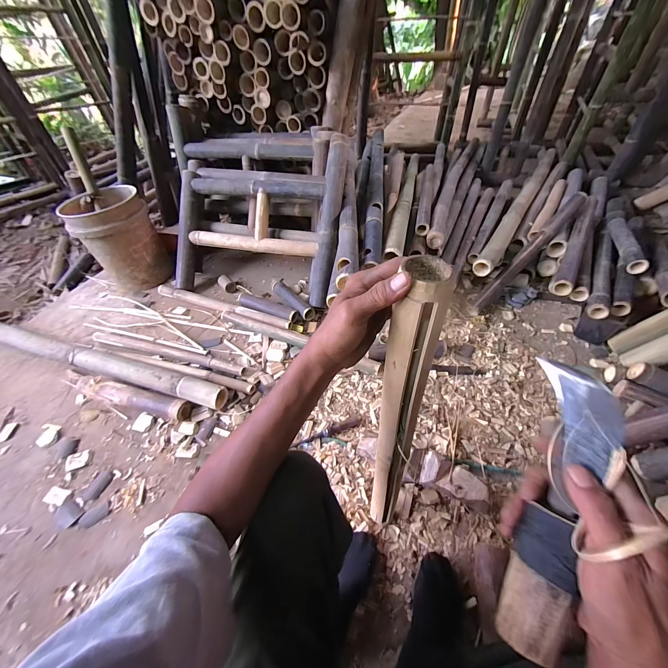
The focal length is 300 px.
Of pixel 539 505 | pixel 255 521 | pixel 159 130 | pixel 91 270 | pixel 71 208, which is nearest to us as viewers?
pixel 539 505

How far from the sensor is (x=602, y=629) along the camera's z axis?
21.2 centimetres

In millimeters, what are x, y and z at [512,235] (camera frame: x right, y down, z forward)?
(742, -408, 1241)

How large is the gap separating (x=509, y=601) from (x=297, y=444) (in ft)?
2.056

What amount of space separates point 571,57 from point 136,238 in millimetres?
2496

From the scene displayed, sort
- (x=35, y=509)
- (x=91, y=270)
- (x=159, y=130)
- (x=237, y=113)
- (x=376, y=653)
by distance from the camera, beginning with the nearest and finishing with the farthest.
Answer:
(x=376, y=653) < (x=35, y=509) < (x=237, y=113) < (x=159, y=130) < (x=91, y=270)

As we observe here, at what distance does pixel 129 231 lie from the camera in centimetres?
120.9

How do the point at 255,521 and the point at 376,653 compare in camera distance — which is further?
the point at 376,653

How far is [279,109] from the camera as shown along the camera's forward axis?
1.336m

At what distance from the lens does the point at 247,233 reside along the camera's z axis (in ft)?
4.156

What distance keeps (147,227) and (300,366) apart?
4.257ft

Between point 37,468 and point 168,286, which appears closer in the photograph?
point 37,468

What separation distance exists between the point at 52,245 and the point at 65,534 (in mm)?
2017

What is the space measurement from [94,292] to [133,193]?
471 mm

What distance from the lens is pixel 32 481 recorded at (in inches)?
31.27

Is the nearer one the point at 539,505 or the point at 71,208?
the point at 539,505

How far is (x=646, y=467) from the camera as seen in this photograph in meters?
0.722

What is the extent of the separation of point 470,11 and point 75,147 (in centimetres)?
213.6

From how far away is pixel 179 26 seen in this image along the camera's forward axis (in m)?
1.116

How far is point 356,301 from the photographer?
29.3 centimetres

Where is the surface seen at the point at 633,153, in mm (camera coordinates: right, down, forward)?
(1589, -954, 1584)

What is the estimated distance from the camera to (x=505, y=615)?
25.6 centimetres

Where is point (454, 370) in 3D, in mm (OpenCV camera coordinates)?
(387, 118, 959)
